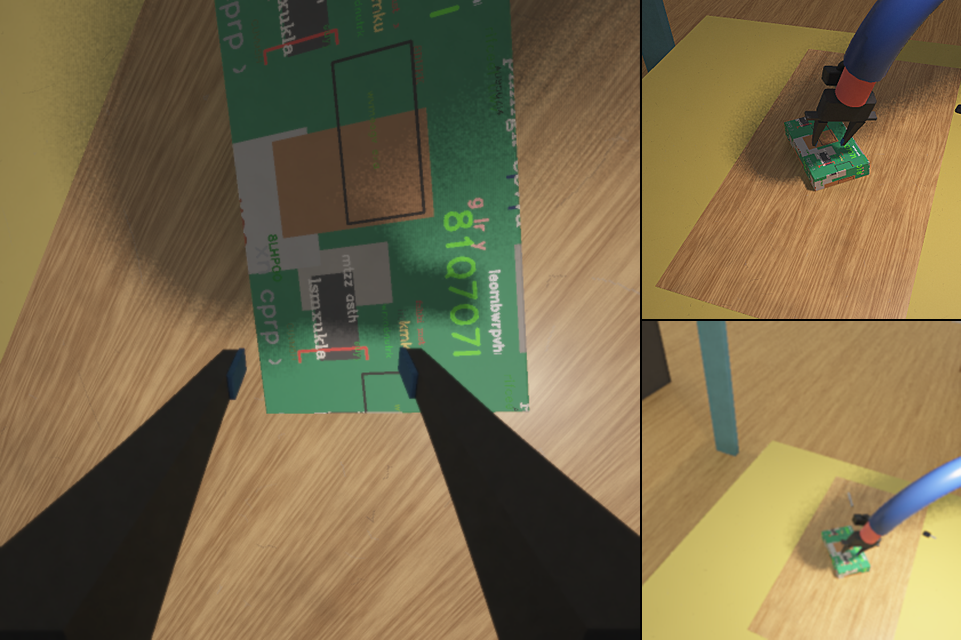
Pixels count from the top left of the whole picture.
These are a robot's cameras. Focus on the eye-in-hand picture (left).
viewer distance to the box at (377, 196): 13.3 centimeters
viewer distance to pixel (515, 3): 14.0 centimeters
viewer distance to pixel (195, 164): 18.3 centimeters
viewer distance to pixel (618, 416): 14.9 centimeters
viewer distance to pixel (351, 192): 13.5 centimeters
